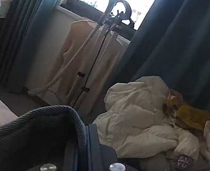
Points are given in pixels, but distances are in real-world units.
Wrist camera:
Straight-line distance, the spot at pixel (148, 151) to the spot at pixel (67, 82)? Reply in plain English.
=> roughly 0.77 m
I'd like to know which is nearer the camera: the spot at pixel (46, 78) or the spot at pixel (183, 54). Reply in plain English.
=> The nearer one is the spot at pixel (183, 54).
Compare the depth of the spot at pixel (148, 151) and the spot at pixel (67, 82). Which is farther? Reply in plain English.
=> The more distant is the spot at pixel (67, 82).
